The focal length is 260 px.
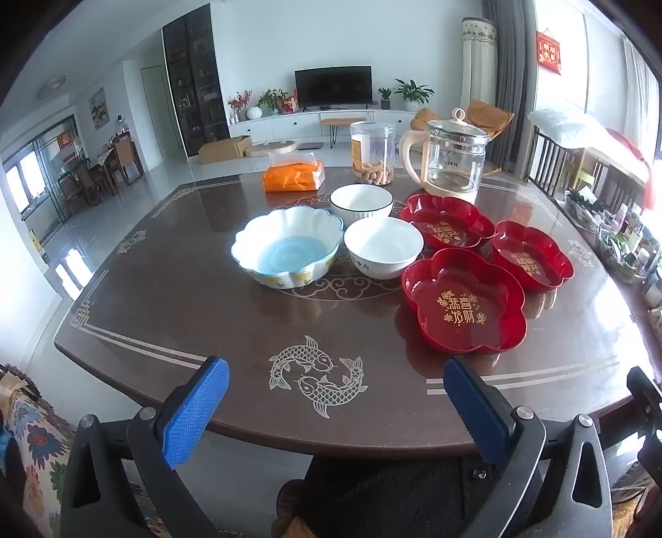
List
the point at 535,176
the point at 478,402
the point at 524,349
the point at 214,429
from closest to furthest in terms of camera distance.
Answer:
the point at 478,402 < the point at 214,429 < the point at 524,349 < the point at 535,176

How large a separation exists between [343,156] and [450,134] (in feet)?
6.768

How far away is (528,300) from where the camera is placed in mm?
318

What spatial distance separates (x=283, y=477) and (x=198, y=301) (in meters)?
0.702

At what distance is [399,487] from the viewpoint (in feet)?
0.631

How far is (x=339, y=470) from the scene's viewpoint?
0.229 meters

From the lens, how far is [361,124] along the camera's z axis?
0.533 metres

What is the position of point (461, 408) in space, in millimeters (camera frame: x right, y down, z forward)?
(51, 50, 85)

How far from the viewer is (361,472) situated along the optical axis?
216mm

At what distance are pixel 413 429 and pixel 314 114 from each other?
3.007 metres

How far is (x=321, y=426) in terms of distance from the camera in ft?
0.763

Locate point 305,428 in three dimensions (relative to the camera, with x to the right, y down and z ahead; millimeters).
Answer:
(-30, 148, 231)

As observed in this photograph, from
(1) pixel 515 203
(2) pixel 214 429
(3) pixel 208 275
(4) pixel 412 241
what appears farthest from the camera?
(1) pixel 515 203

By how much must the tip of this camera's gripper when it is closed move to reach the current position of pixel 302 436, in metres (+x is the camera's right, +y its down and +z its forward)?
(-0.033, 0.120, 0.095)

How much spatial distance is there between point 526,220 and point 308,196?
54.1 centimetres

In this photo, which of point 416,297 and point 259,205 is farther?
point 259,205

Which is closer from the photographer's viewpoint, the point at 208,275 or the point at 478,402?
the point at 478,402

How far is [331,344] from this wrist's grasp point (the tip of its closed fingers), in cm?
17.5

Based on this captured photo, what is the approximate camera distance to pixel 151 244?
502mm

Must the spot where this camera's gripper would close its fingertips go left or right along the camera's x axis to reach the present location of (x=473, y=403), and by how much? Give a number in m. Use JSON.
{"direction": "right", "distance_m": 0.052}

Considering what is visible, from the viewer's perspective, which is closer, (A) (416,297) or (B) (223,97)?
(A) (416,297)

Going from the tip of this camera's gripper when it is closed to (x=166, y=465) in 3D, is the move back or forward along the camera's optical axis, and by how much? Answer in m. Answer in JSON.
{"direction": "back", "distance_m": 0.087}

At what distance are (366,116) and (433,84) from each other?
35.35 inches

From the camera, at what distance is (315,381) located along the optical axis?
269 millimetres

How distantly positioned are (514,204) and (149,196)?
332.3 centimetres

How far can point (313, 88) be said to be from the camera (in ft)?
7.410

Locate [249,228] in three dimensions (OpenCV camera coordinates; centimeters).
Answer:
(-14.2, -9.4, 40.1)
